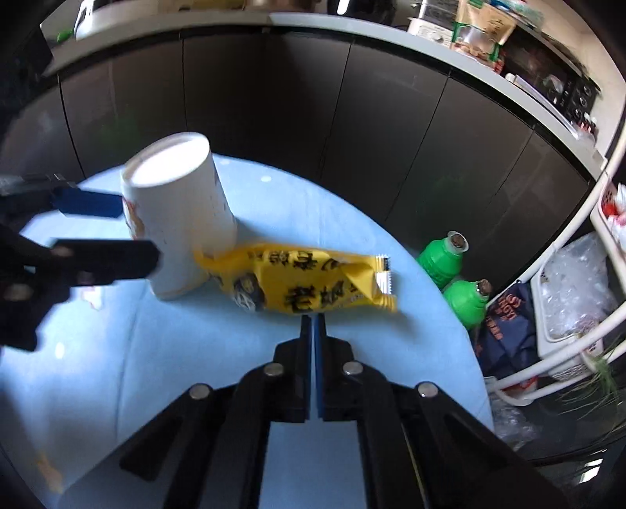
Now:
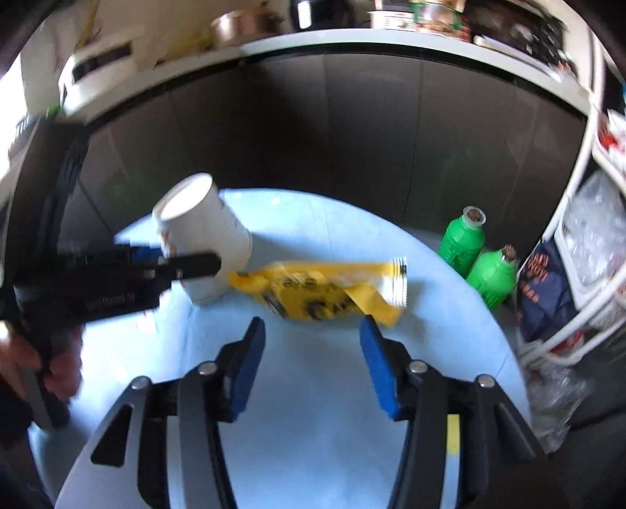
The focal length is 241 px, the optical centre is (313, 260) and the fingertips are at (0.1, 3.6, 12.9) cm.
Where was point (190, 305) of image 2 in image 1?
[145, 287]
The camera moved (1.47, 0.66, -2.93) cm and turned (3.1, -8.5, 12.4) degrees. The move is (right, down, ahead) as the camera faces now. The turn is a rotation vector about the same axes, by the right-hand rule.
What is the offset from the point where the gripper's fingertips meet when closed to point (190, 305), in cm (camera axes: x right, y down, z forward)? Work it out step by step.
Same point in image 1: (145, 287)
Lens distortion: too large to triangulate
Depth by eye ≈ 17.0 cm
Right of the camera ≈ -9.7 cm
Down from the camera ≈ 3.6 cm
Offset = (right, down, depth) − fingertips = (-9.7, 3.6, 17.0) − (0.1, 3.6, 12.9) = (-9.8, 0.0, 4.1) cm
Between the fingers? no
